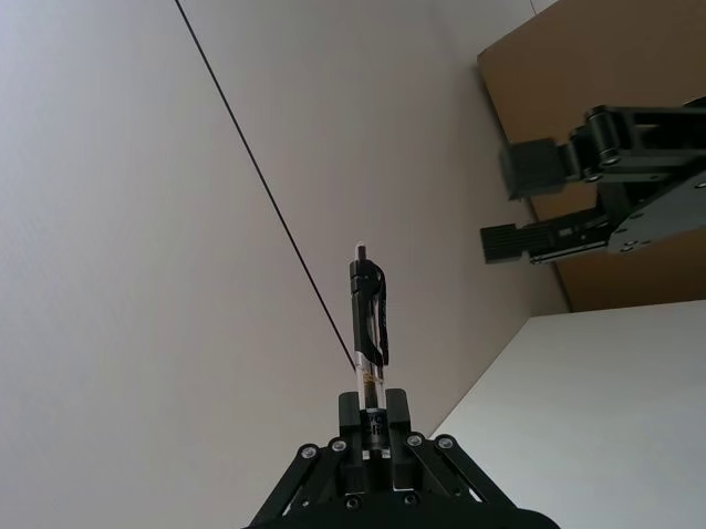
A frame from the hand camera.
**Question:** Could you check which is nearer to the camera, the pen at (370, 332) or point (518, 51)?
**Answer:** The closer one is the pen at (370, 332).

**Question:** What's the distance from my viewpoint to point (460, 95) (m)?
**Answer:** Roughly 0.854 m.

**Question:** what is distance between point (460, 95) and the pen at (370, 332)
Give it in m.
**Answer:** Roughly 0.789 m.

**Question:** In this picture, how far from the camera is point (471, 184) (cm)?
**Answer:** 83.4 cm.

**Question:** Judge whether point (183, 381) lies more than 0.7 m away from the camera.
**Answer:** No

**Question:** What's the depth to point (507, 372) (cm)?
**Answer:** Roughly 72.8 cm from the viewpoint.

